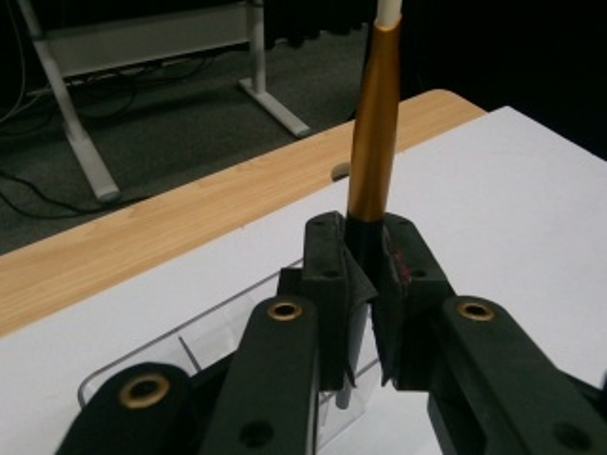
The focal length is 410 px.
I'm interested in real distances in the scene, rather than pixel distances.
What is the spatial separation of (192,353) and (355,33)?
8.067 feet

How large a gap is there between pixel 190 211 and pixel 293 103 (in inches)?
57.95

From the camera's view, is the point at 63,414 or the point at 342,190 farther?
the point at 342,190

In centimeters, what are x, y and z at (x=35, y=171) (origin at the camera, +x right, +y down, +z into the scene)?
(-90.0, -18.8, 140.1)

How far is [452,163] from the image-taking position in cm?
43.5

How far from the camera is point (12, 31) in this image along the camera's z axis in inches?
54.82

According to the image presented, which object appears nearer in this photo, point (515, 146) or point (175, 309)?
point (175, 309)

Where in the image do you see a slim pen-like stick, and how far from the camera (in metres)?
(374, 122), 0.082 metres

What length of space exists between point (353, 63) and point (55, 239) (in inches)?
77.04

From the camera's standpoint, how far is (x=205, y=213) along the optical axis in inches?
15.74

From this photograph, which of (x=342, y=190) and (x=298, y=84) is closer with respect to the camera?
(x=342, y=190)

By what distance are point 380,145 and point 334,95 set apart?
6.062 feet

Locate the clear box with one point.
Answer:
(198,345)

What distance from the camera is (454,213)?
38.5cm

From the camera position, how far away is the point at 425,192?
40.2 centimetres

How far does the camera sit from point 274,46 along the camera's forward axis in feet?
7.063

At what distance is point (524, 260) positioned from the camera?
1.149ft

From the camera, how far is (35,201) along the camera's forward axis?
130.7 cm

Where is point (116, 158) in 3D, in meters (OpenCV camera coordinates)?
(-0.652, -0.242, 1.455)
